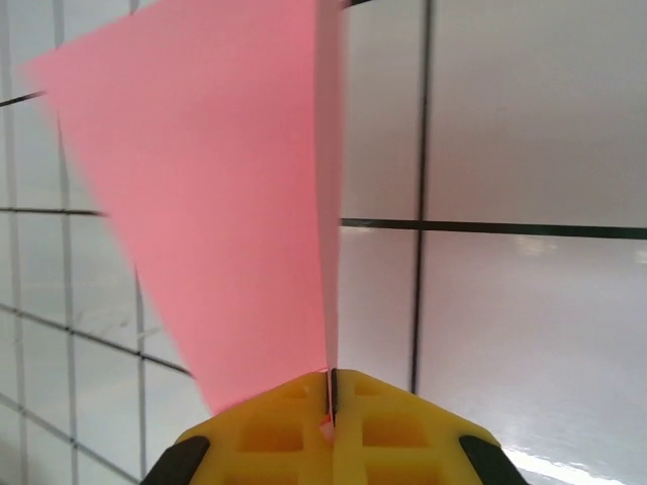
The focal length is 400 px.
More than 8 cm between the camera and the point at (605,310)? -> yep
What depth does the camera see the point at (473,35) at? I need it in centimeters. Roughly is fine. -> Depth: 15 cm.
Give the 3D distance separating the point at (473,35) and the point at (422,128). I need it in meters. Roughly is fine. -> About 0.04 m.
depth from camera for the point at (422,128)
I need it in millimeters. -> 166 mm or so.
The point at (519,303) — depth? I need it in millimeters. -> Maybe 151 mm.
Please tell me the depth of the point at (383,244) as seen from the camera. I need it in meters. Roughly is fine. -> The depth is 0.18 m.
